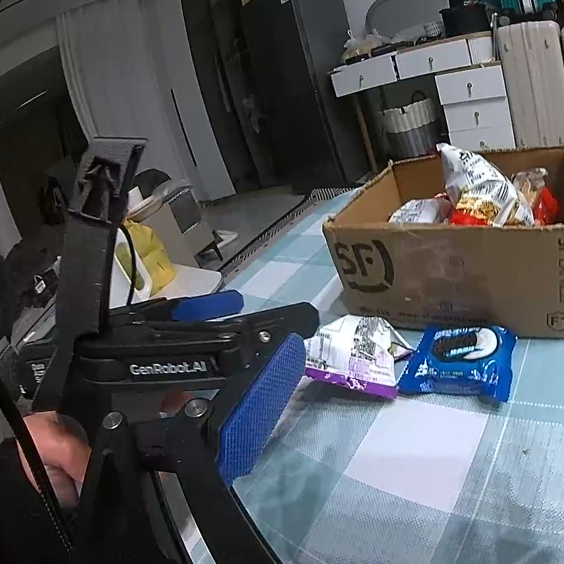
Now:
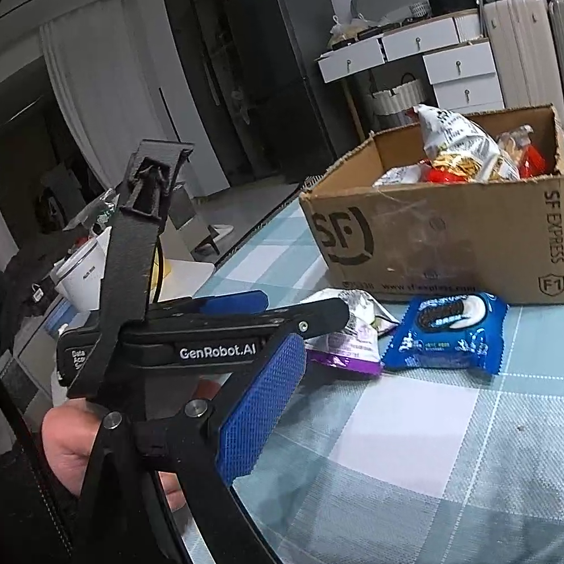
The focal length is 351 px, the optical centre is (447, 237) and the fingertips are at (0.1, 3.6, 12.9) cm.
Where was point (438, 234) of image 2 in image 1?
[456, 270]
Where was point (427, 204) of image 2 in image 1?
[448, 243]
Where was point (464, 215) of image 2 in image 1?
[481, 254]
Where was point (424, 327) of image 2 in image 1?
[439, 356]
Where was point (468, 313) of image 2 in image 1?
[480, 345]
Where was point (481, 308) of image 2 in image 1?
[493, 341]
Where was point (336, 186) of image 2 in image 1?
[359, 218]
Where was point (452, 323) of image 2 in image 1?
[465, 354]
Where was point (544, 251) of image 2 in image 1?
[554, 291]
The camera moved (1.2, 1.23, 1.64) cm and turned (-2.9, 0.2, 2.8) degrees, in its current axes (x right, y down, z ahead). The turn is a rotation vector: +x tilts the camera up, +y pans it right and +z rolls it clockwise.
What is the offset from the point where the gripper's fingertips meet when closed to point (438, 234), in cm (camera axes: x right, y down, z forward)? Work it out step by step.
In image 1: (456, 270)
Lens distortion: small
With the camera's turn undone = (456, 270) rotated by (2.9, -0.2, -2.8) degrees = (456, 252)
Parallax in x = 456 - 438 = 18 px
Pixels from centre = 456 - 447 = 9 px
Depth = (focal length * move right - pixels from centre * move ahead) / parallax = (351 * 1.2 - 9 * 1.64) / 18 = (421.2 - 14.76) / 18 = 406.44 / 18 = 22.6 cm
Right of the camera = (x - centre x) * depth / focal length = (438 - 447) * 22.6 / 351 = -0.6 cm
Down from the camera = (y - centre y) * depth / focal length = (234 - 237) * 22.6 / 351 = -0.2 cm
From the fingertips = (right, down, depth) - fingertips = (-0.6, -0.2, 22.6) - (0.1, 3.6, 12.9) = (-0.7, -3.8, 9.7) cm
Is that point where the fingertips would close? no
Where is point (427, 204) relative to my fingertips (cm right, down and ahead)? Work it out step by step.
In image 1: (448, 243)
Lens distortion: small
With the camera's turn undone = (448, 243) rotated by (2.9, -0.2, -2.8) degrees = (447, 225)
Parallax in y = 225 - 204 = 21 px
Pixels from centre = 225 - 237 = -12 px
Depth = (focal length * move down - pixels from centre * move ahead) / parallax = (351 * 1.23 - (-12) * 1.64) / 21 = (431.73 - (-19.68)) / 21 = 451.41 / 21 = 21.5 cm
Right of the camera = (x - centre x) * depth / focal length = (427 - 447) * 21.5 / 351 = -1.2 cm
Down from the camera = (y - centre y) * depth / focal length = (204 - 237) * 21.5 / 351 = -2.0 cm
From the fingertips = (right, down, depth) - fingertips = (-1.2, -2.0, 21.5) - (0.1, 3.6, 12.9) = (-1.3, -5.6, 8.6) cm
Is that point where the fingertips would close? no
